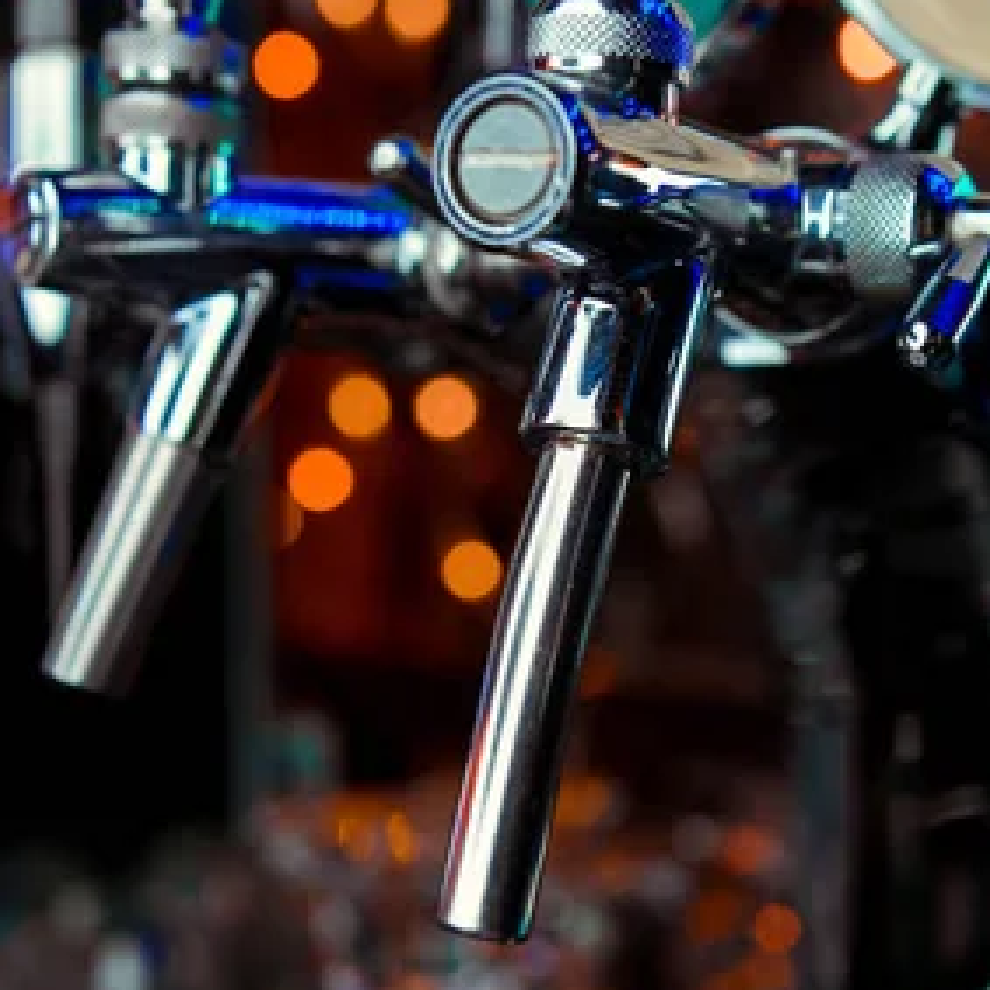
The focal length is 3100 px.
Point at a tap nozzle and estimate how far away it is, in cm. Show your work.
Location: (166, 481)
Endpoints: (78, 687), (250, 278)
Size in the image = sqrt((250 - 78)^2 + (687 - 278)^2) = 444 px
Physical size ≈ 8.2 cm
Distance from the camera = focal length * physical size / size in the image = 3100 * 8.2 / 444 = 57.3 cm
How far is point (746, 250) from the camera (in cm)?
51.5
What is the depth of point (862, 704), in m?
0.662
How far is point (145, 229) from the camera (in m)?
0.569
